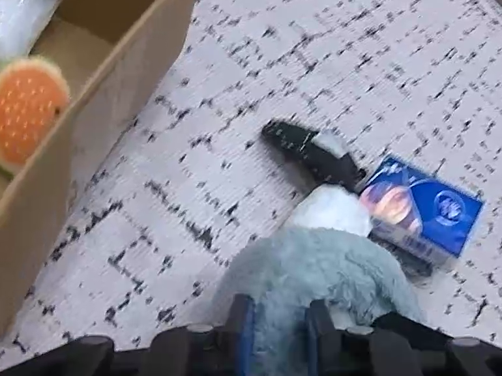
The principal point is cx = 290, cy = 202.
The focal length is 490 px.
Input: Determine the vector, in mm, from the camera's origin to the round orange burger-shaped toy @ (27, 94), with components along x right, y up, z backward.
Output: (-123, 47, -209)
